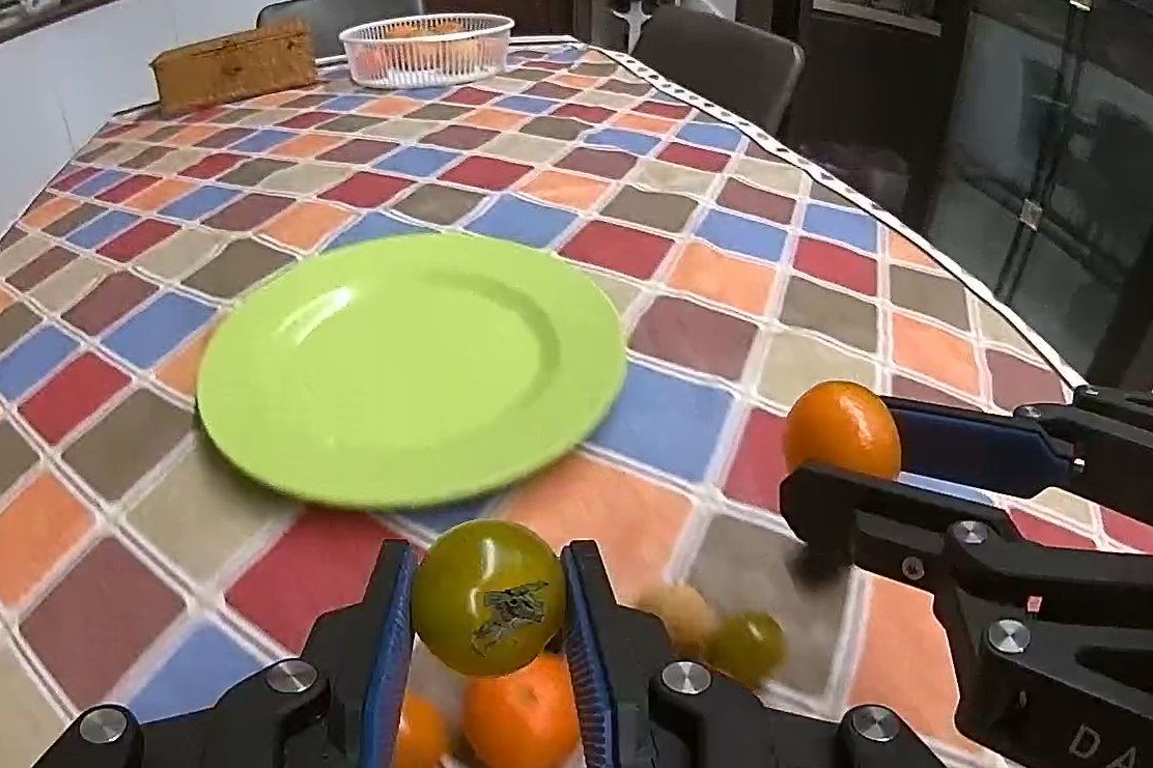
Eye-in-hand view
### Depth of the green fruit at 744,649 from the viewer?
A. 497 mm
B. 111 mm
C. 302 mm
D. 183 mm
D

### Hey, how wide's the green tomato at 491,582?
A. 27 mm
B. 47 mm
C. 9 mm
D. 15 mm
A

